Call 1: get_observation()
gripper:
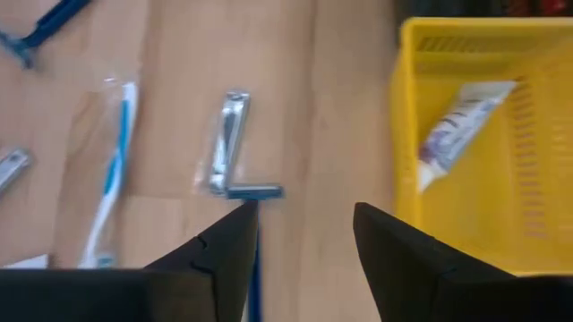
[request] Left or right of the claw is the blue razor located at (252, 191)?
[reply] left
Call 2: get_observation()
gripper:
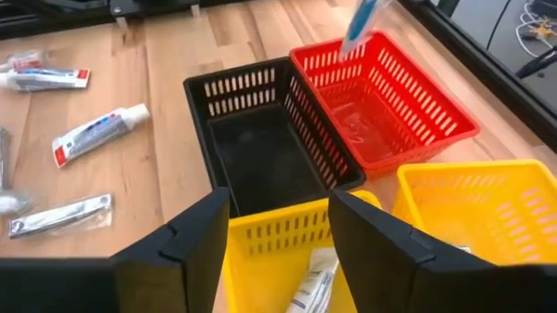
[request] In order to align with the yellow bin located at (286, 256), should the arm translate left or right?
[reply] right
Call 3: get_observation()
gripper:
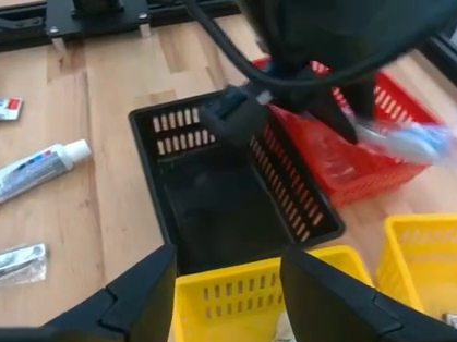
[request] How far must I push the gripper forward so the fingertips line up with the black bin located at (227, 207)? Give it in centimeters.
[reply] 17.7
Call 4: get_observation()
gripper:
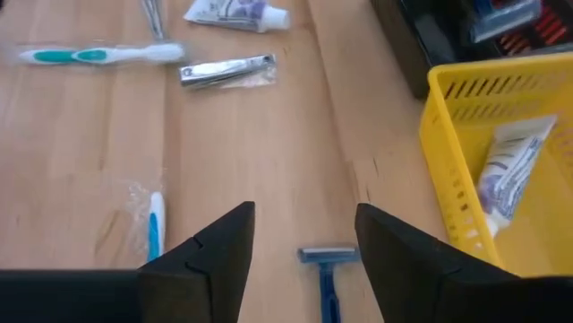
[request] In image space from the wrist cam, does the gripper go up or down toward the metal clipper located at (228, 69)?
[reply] up
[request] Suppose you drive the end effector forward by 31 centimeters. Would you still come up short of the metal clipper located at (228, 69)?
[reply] no
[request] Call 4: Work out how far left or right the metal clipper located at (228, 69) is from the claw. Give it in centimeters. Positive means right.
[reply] -5.8
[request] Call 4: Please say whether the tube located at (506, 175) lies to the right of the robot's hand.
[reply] yes
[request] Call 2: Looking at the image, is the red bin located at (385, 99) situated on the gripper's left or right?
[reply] right
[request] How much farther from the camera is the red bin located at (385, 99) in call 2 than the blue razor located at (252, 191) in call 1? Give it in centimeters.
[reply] 12.2
